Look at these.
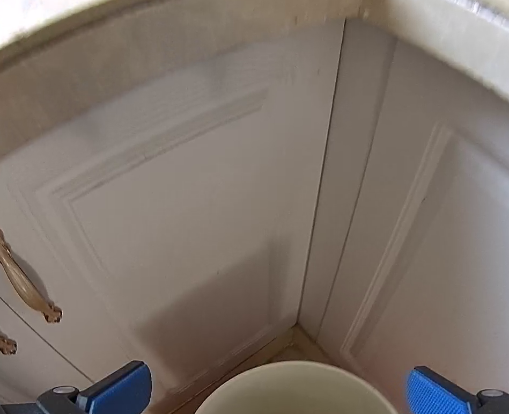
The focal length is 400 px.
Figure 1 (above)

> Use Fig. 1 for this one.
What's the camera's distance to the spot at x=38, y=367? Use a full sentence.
The spot at x=38, y=367 is at a depth of 0.366m.
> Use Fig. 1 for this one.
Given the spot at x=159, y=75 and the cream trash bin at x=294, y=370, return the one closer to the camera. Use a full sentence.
When the spot at x=159, y=75 and the cream trash bin at x=294, y=370 are compared by distance to the camera, the closer is the spot at x=159, y=75.
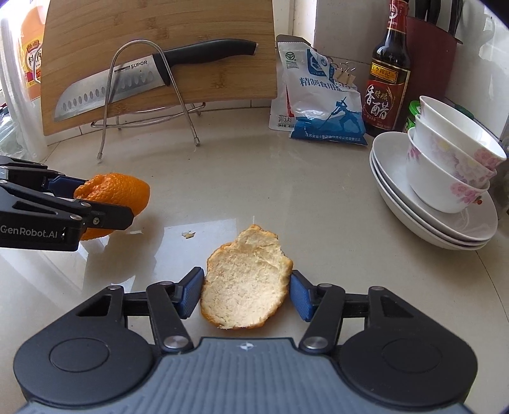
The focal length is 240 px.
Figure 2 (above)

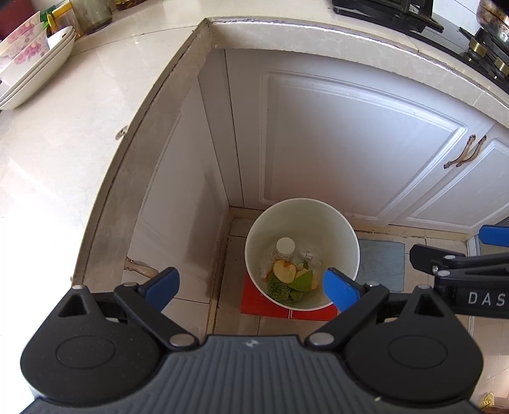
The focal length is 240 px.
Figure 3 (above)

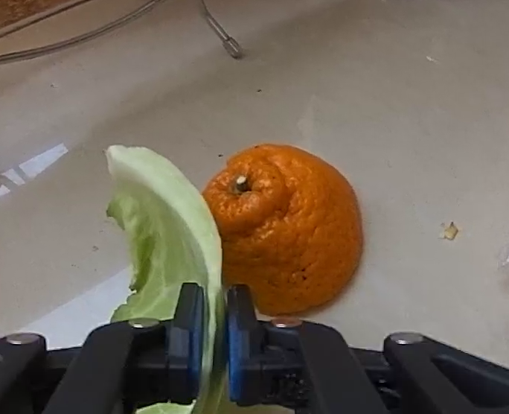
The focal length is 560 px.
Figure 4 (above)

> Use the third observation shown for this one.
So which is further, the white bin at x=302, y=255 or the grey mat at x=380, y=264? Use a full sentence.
As for the white bin at x=302, y=255 and the grey mat at x=380, y=264, the farther away is the grey mat.
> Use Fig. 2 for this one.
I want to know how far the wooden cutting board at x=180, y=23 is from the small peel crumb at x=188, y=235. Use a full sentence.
A string stretched from the wooden cutting board at x=180, y=23 to the small peel crumb at x=188, y=235 would measure 0.271m.
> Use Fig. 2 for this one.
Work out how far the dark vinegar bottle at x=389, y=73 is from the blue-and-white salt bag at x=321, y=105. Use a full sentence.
The distance separating the dark vinegar bottle at x=389, y=73 and the blue-and-white salt bag at x=321, y=105 is roughly 0.129m.
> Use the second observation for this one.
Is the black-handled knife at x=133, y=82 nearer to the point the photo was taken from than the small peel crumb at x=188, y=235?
No.
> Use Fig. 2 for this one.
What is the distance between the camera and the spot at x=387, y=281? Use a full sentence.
The spot at x=387, y=281 lies at roughly 0.168m from the camera.
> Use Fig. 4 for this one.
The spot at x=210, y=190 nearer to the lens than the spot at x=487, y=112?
Yes.
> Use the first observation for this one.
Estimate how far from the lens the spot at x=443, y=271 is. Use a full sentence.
Relative to the camera, the spot at x=443, y=271 sits at a depth of 0.391m.
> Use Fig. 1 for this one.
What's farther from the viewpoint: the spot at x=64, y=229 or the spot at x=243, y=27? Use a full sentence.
Comparing the spot at x=243, y=27 and the spot at x=64, y=229, the more distant object is the spot at x=64, y=229.
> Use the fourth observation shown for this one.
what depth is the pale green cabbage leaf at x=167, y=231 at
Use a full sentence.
From the lens, the pale green cabbage leaf at x=167, y=231 is about 0.164m away.
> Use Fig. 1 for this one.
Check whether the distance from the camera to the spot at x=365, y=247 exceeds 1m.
No.
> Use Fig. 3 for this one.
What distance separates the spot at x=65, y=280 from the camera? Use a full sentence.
The spot at x=65, y=280 lies at roughly 0.108m from the camera.
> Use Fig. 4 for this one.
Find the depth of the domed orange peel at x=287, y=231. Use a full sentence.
The z-distance from the camera to the domed orange peel at x=287, y=231 is 0.185m.
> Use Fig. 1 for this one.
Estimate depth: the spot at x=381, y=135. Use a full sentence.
The picture puts the spot at x=381, y=135 at a depth of 0.385m.
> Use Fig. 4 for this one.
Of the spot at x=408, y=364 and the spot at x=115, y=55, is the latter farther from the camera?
Yes.
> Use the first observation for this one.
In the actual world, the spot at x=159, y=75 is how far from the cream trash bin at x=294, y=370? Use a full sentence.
From the spot at x=159, y=75 to the cream trash bin at x=294, y=370 it is 0.325m.
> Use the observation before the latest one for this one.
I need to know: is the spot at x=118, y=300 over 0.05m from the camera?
Yes.
